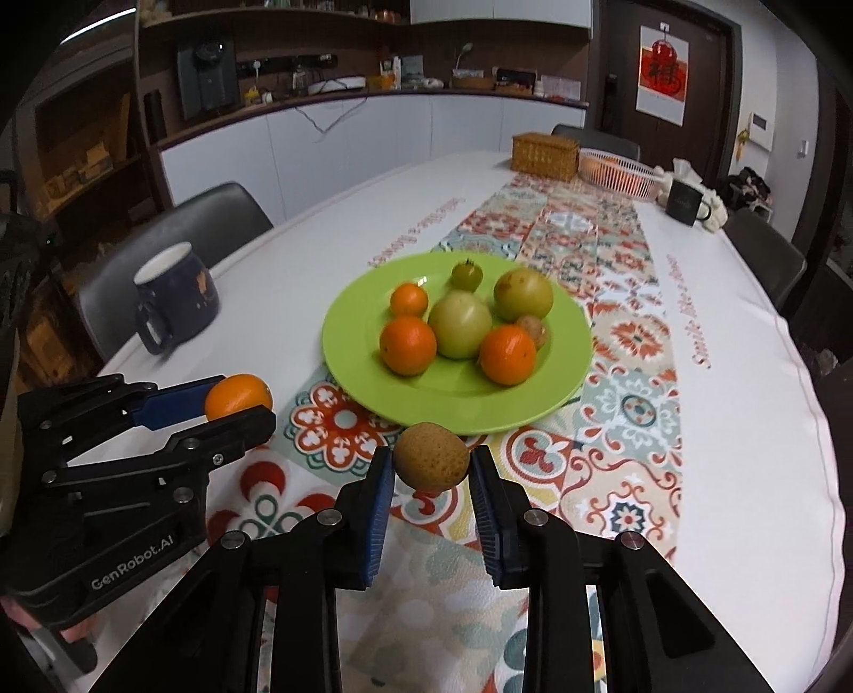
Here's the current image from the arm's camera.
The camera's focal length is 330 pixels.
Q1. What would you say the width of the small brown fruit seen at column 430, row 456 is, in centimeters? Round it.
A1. Looks like 3 cm.

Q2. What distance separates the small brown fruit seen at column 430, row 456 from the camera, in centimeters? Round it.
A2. I'd estimate 11 cm.

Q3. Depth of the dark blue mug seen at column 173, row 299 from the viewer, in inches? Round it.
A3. Roughly 10 in.

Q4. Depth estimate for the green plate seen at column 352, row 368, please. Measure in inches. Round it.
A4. Around 9 in.

